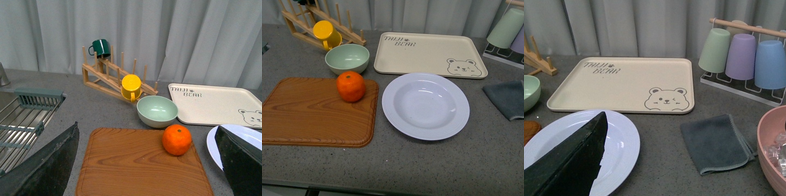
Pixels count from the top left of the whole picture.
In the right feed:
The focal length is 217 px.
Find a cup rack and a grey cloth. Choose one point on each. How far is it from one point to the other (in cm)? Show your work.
Cup rack: at (759, 30), depth ≈ 56.1 cm
Grey cloth: at (715, 141), depth ≈ 45.4 cm
Gap in the image plane ≈ 28.7 cm
Depth gap = 56.1 − 45.4 = 10.7 cm
Straight-line distance = √(gap in the image plane² + depth gap²) = √(28.7² + 10.7²) = 30.6 cm
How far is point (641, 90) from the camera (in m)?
0.63
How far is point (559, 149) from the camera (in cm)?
7.4
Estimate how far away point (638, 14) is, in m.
0.73
